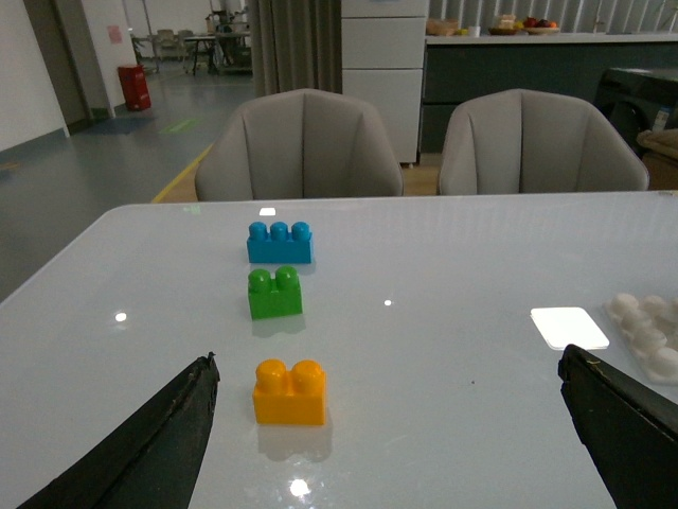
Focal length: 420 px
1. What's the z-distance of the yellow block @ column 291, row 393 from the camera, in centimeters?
Maybe 36.8 cm.
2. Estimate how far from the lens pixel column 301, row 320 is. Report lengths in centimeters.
The depth is 52.7 cm.
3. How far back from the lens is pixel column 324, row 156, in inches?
The camera is 40.4 in from pixel column 324, row 156.
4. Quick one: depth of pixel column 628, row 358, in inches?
Depth: 17.5 in.
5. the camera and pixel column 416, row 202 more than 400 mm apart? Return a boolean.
true
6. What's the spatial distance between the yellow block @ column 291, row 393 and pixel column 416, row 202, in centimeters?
roughly 59.8 cm
